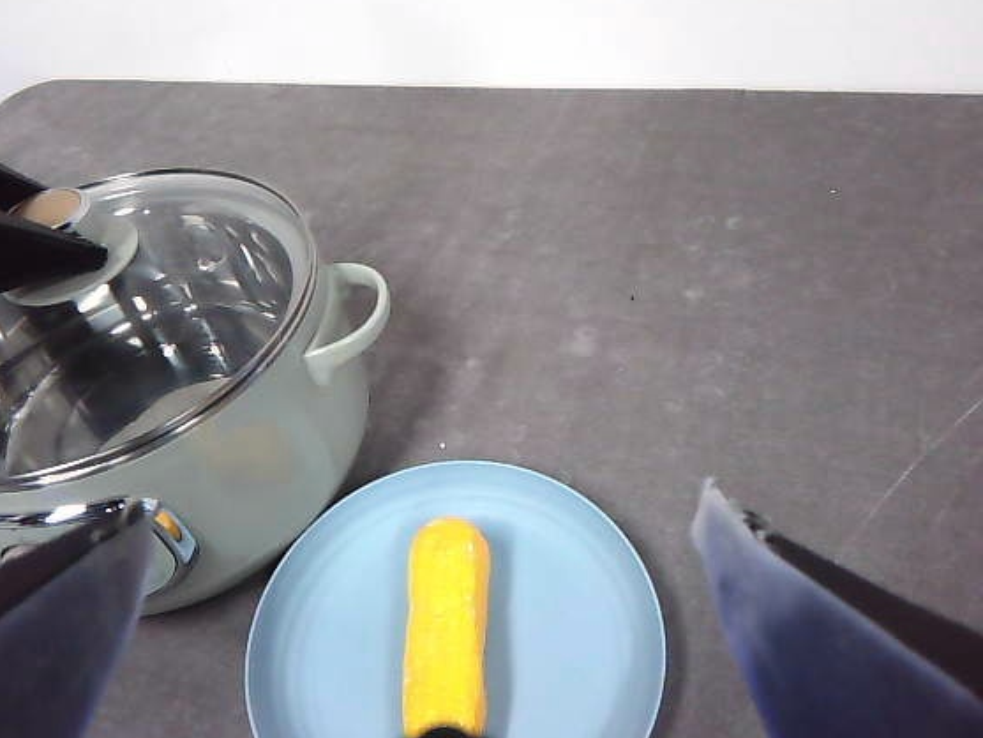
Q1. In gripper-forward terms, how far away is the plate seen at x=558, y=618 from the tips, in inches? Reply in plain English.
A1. I'd say 8.3 in.

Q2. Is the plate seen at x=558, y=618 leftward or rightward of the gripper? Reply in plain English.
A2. For the plate seen at x=558, y=618, it's right.

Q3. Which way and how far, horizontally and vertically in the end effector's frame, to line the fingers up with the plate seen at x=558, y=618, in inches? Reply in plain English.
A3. The gripper should go 2.5 in right and 7.4 in down.

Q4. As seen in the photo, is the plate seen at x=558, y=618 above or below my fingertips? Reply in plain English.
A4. The plate seen at x=558, y=618 appears below the fingertips in the photo.

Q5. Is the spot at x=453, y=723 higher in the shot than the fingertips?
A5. No.

